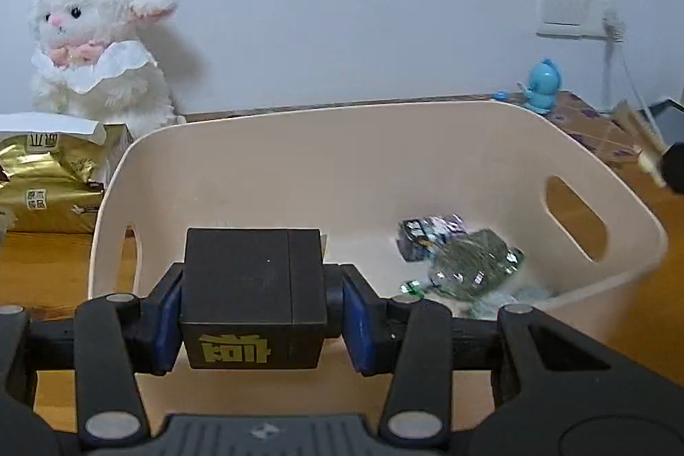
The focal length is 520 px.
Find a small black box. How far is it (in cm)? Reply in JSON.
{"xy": [254, 285], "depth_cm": 12.8}
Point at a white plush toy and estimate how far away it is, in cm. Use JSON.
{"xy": [93, 70], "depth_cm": 46.6}
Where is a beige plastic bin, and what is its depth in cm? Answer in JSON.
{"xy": [346, 173], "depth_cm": 37.3}
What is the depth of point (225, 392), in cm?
18.0
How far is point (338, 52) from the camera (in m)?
0.624
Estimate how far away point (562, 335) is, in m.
0.081
